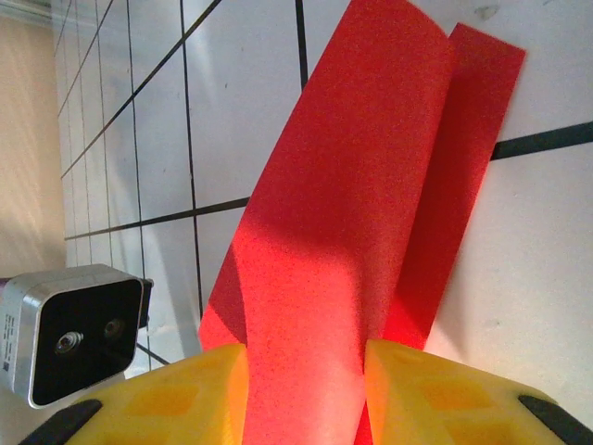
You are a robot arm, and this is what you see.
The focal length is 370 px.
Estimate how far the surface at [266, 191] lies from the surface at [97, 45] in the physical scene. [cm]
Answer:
38.0 centimeters
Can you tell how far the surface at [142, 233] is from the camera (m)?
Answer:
0.282 meters
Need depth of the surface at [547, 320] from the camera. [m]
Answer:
0.076 meters
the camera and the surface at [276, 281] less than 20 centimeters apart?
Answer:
Yes
